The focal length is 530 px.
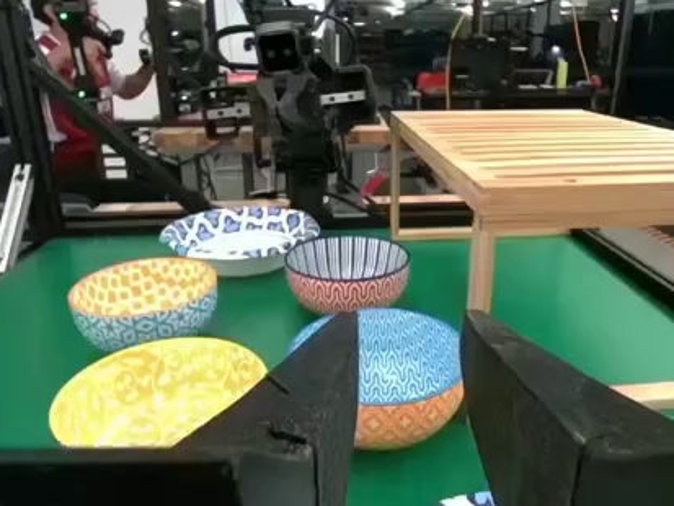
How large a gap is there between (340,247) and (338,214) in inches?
8.56

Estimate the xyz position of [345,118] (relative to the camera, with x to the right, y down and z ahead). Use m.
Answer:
(0.010, -0.150, 0.592)

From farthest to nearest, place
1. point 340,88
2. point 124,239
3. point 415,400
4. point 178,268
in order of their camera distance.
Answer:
point 124,239, point 340,88, point 178,268, point 415,400

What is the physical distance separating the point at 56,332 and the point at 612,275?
0.582 m

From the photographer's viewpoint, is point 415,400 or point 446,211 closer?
point 415,400

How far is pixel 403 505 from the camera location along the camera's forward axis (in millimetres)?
296

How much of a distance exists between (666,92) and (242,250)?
491.9 cm

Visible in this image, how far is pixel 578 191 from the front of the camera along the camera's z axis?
29.7 cm

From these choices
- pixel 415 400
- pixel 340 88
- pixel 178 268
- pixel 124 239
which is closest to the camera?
pixel 415 400

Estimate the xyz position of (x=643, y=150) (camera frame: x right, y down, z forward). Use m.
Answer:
(0.235, -0.078, 0.390)

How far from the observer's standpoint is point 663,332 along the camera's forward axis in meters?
0.460

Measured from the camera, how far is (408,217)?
0.774m

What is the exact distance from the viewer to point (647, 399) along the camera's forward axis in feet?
1.188

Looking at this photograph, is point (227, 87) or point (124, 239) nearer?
point (227, 87)

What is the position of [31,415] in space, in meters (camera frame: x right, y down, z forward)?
(-0.215, 0.115, 0.388)

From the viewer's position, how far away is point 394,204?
69.5cm

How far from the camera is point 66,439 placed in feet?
0.939

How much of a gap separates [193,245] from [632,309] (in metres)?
0.501

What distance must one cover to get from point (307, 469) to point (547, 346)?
43.9 centimetres

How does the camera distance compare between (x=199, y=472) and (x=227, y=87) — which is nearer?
(x=199, y=472)

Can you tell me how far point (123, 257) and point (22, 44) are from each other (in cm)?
28.9

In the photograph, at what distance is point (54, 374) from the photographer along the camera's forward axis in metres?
0.436

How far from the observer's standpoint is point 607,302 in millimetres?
521
